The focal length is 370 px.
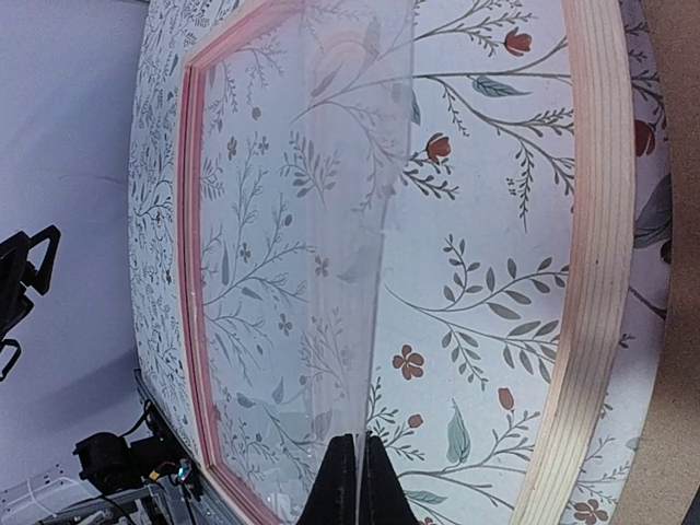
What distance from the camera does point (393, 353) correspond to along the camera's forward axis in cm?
16.7

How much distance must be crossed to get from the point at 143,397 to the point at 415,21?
72.4 cm

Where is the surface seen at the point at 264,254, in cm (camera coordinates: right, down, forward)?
(-5.7, -0.4, 23.7)

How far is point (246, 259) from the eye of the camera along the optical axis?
0.835 feet

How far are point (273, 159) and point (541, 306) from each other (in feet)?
0.568

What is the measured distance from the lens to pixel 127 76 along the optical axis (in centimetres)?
53.0

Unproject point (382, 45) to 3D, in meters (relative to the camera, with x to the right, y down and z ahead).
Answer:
(0.014, -0.100, 0.153)

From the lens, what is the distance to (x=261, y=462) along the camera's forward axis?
27.7 centimetres

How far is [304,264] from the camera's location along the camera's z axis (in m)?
0.208

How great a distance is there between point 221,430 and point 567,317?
1.103ft

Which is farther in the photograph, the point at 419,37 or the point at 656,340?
the point at 419,37

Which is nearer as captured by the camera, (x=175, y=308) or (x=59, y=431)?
(x=175, y=308)

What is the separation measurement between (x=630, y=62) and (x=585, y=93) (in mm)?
22

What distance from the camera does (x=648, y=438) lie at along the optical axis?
0.279ft

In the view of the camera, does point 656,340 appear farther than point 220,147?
No

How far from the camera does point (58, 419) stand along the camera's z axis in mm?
516

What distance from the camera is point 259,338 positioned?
252 millimetres
